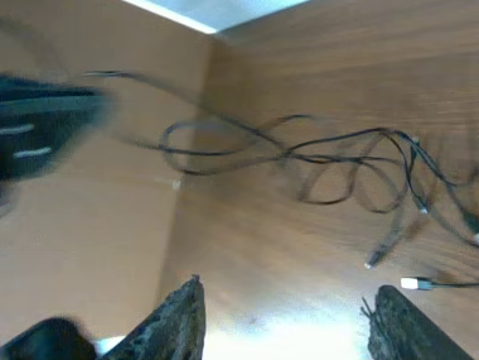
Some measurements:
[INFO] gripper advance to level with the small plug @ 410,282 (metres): 0.316
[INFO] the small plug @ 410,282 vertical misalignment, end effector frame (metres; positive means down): 0.278
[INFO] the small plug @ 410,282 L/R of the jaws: right
